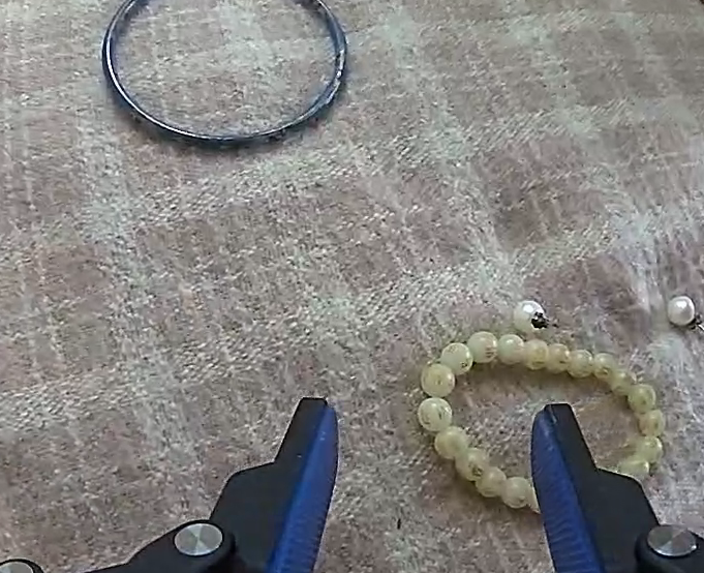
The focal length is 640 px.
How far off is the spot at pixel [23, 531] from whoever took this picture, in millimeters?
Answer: around 122 mm
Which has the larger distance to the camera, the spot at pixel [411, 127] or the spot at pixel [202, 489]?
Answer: the spot at pixel [411, 127]
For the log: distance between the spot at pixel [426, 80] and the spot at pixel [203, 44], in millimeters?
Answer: around 66 mm
